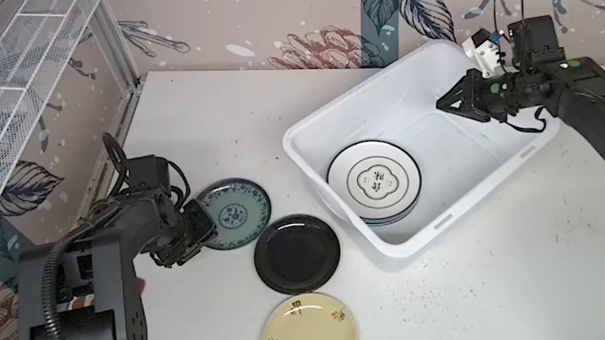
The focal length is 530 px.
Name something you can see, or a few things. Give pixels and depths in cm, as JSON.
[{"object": "white plate black rim", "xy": [380, 181], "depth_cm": 102.3}]
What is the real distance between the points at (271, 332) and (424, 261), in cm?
28.6
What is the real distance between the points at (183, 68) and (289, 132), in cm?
45.4
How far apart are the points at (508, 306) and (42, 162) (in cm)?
85.5
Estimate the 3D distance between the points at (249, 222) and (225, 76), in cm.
39.1
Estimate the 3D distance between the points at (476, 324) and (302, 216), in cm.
35.5
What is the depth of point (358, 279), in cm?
92.2
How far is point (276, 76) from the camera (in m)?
1.260
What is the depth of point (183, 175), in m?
0.837
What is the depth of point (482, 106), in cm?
82.4
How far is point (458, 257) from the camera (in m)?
0.946
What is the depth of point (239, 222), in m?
0.991
